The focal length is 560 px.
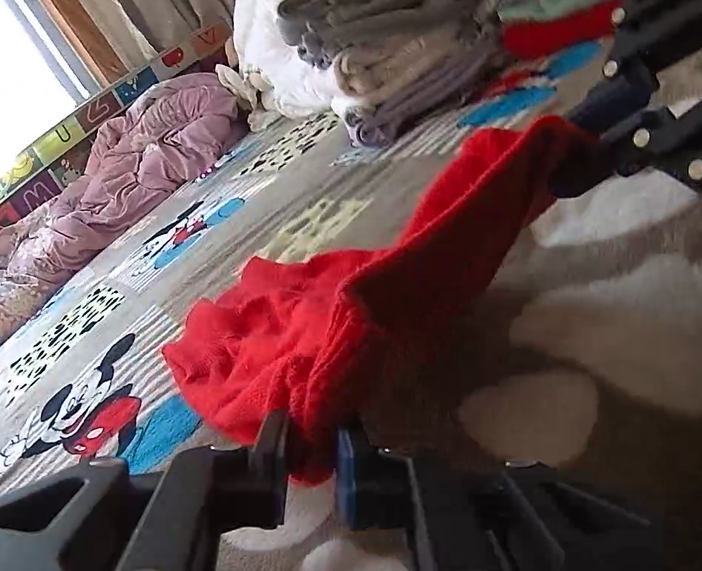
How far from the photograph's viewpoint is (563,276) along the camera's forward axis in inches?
11.37

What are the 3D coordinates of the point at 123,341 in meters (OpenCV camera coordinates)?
(-0.266, 0.066, 0.609)

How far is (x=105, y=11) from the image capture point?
5.548 feet

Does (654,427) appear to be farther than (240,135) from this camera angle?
No

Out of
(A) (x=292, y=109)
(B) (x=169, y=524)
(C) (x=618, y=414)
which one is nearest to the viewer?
(B) (x=169, y=524)

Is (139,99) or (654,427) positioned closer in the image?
(654,427)

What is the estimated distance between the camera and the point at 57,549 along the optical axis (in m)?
0.058

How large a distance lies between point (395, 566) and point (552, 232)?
0.223 metres

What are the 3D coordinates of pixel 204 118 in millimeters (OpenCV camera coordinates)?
(-423, -492, 1530)

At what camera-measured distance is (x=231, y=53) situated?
1748 mm

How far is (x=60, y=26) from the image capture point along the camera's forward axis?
167.3 centimetres

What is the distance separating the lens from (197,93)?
5.260ft

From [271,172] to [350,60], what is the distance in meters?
0.328

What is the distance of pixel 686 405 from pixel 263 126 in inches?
57.08

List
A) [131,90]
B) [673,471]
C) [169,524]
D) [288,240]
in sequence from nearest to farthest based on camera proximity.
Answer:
[169,524] < [673,471] < [288,240] < [131,90]

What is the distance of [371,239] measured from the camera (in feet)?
1.521

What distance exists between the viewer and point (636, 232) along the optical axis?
0.283 m

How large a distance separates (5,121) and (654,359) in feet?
6.786

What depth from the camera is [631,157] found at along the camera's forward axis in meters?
0.185

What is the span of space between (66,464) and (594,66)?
646mm

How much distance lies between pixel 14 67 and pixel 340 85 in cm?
163.7

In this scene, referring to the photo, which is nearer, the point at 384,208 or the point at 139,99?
the point at 384,208

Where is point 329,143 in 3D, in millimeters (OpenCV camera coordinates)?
(-32, -226, 864)
